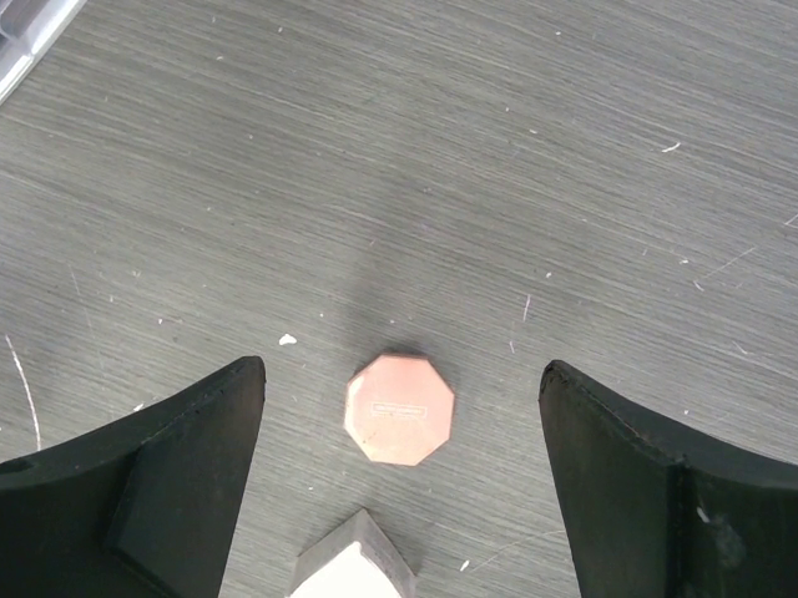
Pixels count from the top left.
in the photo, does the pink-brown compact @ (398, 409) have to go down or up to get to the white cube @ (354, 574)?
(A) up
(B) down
B
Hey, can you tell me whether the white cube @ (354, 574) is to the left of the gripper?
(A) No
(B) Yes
B
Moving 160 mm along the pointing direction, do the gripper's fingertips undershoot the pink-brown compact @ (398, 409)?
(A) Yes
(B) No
B
